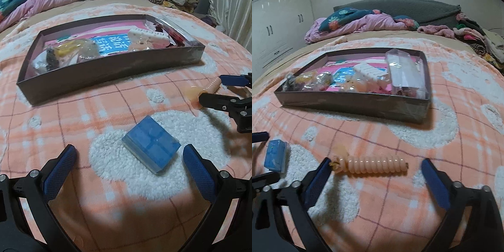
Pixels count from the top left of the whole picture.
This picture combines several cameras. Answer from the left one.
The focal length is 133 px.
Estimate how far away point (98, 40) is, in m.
0.241
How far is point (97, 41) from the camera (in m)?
0.236
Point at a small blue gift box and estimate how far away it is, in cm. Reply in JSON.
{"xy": [151, 145], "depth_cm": 10.2}
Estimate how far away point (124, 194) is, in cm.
9.5
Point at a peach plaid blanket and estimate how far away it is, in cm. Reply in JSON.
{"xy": [21, 136], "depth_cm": 11.0}
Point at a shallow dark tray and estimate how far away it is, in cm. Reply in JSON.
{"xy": [107, 78], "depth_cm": 16.5}
